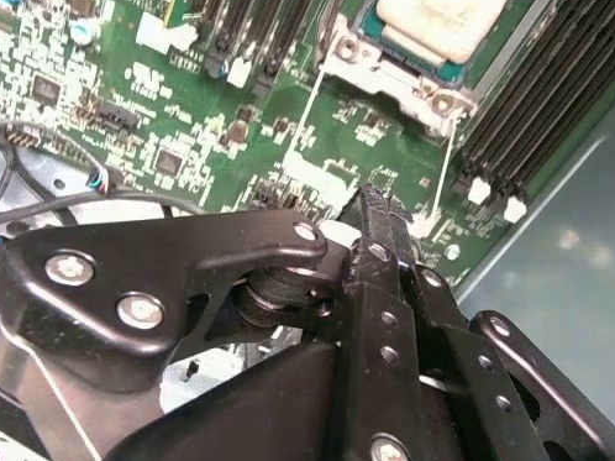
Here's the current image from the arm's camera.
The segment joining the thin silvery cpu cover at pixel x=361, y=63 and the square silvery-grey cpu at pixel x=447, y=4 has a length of 3.9 cm.
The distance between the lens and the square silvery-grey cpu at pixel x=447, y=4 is 18.4 cm.
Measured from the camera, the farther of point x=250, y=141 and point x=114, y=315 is point x=250, y=141.
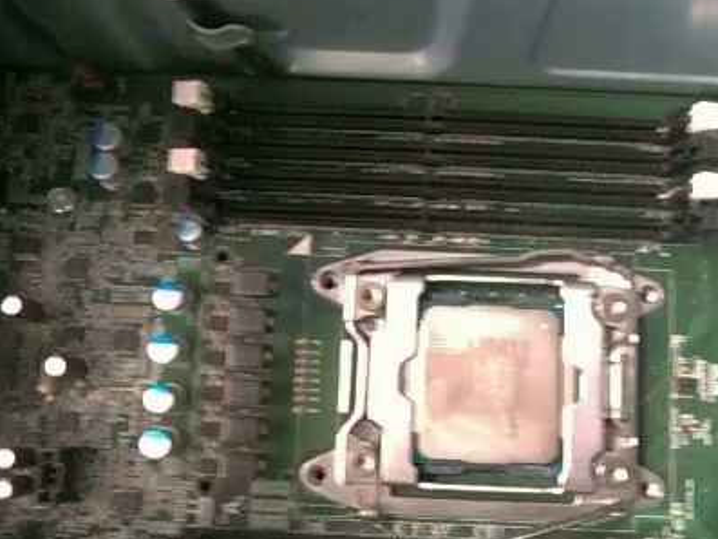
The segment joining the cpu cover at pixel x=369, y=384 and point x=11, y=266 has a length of 11.2 cm.
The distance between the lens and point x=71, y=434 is 20.8 cm.
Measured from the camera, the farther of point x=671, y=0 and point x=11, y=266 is point x=11, y=266.
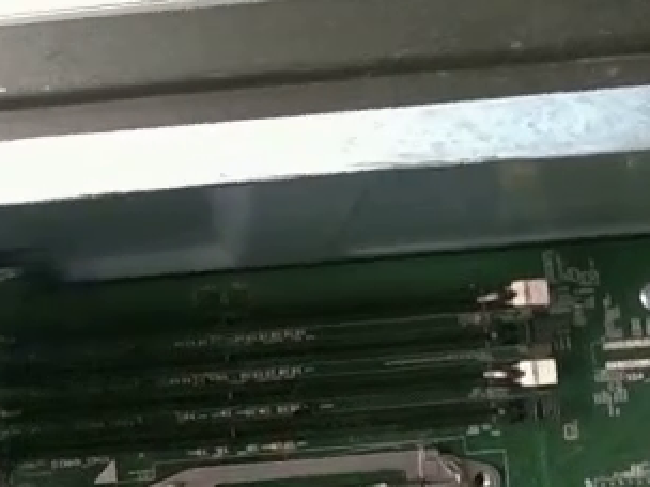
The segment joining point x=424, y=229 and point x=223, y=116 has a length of 12.2 cm.
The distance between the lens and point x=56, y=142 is 8.7 cm.
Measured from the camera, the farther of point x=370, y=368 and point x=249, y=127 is point x=370, y=368.
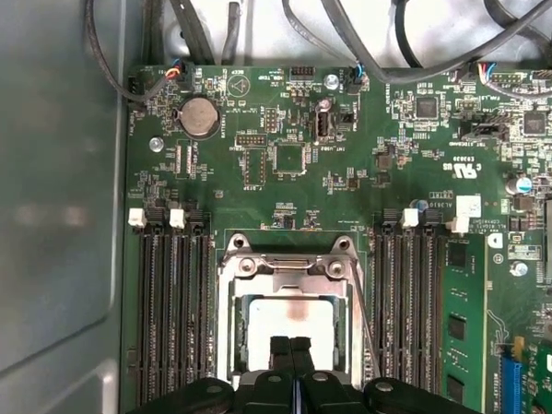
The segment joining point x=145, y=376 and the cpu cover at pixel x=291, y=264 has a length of 9.8 cm.
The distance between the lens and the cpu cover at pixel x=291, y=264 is 18.9 cm.
